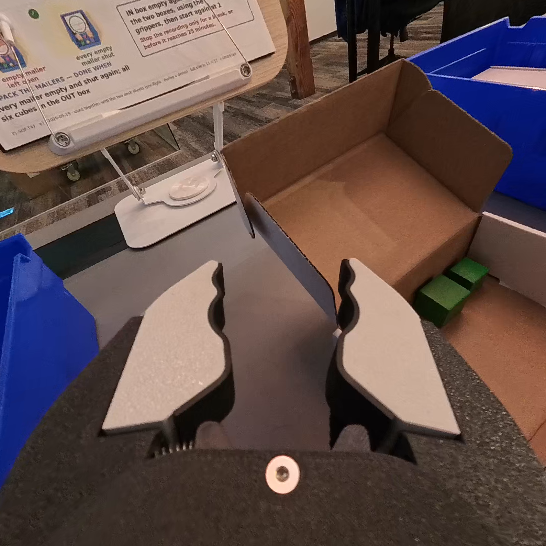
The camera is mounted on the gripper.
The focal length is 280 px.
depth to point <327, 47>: 4.168 m
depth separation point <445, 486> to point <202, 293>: 0.056 m
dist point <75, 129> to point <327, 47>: 5.154 m
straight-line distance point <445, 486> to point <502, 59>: 0.564 m
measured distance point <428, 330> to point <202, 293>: 0.077 m
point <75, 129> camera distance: 0.259 m
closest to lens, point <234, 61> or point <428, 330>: point <428, 330>
